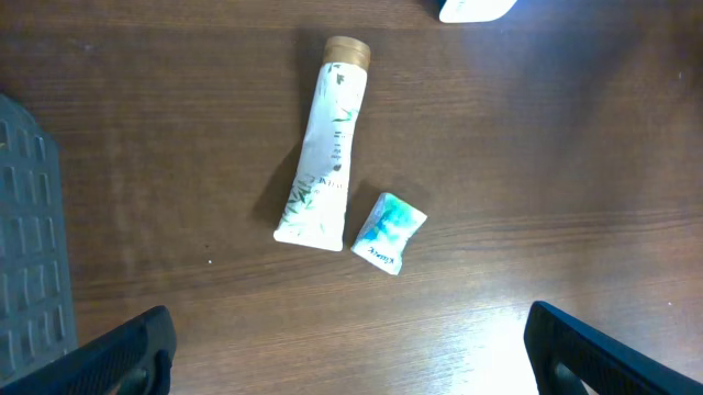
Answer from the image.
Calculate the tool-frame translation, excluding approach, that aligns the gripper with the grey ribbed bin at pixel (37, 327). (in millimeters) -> 227 mm left and 124 mm down
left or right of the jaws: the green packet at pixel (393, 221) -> Right
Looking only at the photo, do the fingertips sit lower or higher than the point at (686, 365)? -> Higher
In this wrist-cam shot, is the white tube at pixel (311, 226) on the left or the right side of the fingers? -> Left
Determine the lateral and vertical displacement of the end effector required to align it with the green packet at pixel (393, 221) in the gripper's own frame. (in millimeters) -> 42 mm right and 109 mm down
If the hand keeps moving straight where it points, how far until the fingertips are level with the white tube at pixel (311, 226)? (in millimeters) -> ~235 mm
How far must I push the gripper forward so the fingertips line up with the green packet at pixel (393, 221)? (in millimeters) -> ~247 mm
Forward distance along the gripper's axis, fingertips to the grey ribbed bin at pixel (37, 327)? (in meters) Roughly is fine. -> ~0.12 m
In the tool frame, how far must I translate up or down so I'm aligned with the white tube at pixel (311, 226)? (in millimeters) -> 109 mm down
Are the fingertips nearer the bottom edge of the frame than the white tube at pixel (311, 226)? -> Yes
